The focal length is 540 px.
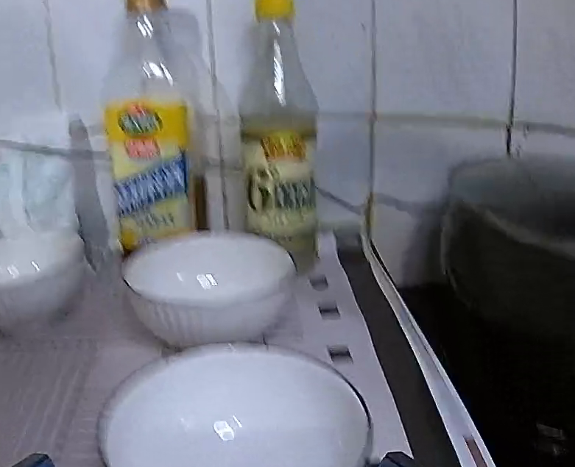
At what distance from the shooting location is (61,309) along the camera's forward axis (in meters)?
0.40

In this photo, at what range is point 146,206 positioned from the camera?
458 mm

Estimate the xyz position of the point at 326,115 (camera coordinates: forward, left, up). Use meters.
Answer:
(0.523, -0.039, 0.114)

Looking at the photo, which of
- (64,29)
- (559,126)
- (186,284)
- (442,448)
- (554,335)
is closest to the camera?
(442,448)

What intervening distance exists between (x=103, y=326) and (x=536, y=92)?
0.48 m

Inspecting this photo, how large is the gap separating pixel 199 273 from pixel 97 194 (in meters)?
0.17

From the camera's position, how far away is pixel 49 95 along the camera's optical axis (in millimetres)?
487

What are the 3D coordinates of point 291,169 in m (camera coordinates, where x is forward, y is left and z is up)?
(0.445, -0.004, 0.052)

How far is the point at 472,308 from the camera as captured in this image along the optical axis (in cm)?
39.3

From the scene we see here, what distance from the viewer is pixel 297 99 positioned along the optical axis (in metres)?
0.44

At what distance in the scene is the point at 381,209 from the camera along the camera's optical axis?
1.856 ft

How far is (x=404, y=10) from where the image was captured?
1.605 ft

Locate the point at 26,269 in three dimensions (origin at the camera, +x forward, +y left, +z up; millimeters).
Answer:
(442, 227, -26)

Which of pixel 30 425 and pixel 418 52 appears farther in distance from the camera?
pixel 418 52

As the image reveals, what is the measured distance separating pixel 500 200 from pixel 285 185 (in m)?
0.17

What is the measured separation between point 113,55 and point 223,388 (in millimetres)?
348

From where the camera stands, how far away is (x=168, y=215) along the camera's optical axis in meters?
0.46

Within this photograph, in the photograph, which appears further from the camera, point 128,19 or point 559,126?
point 559,126

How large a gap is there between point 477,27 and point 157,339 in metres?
0.42

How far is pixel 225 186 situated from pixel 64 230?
16.2cm

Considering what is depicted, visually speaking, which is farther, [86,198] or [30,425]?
[86,198]

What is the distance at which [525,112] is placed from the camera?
0.54 m

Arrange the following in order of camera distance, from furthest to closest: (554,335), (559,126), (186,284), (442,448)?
1. (559,126)
2. (186,284)
3. (554,335)
4. (442,448)
